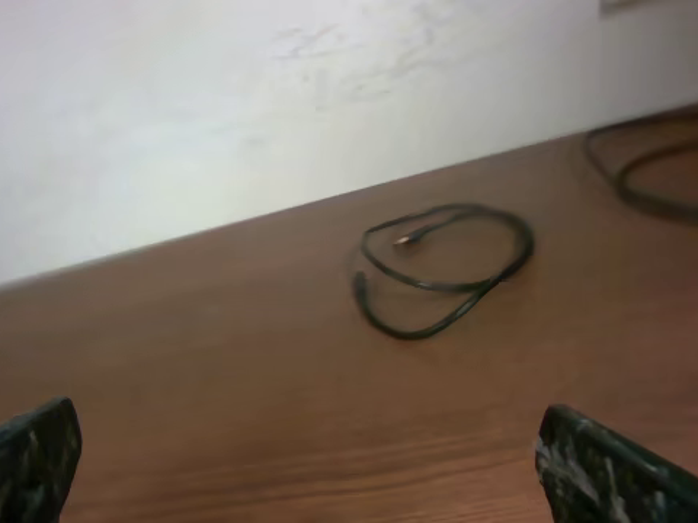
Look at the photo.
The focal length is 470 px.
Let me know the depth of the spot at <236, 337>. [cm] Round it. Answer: 42 centimetres.
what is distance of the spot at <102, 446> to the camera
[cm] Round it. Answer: 34 centimetres.
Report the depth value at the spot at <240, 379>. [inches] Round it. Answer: 15 inches.
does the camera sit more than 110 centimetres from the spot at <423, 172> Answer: No.
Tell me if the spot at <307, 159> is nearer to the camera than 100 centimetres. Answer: Yes.
